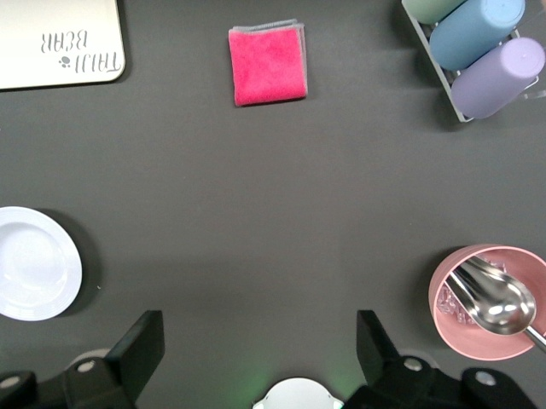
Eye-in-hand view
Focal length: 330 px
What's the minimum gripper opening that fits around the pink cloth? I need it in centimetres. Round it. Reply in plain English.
The pink cloth is roughly 12 cm across.

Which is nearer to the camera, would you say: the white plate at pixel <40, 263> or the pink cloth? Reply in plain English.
For the white plate at pixel <40, 263> versus the pink cloth, closer to the camera is the pink cloth.

